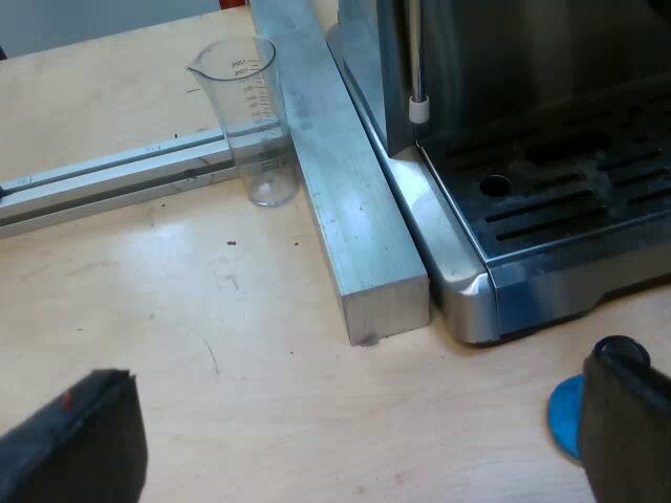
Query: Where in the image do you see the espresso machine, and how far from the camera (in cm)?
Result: (545, 210), 37.0 cm
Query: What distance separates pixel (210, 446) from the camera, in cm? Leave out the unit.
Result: 35.9
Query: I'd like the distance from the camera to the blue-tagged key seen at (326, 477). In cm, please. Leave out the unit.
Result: blue-tagged key not found
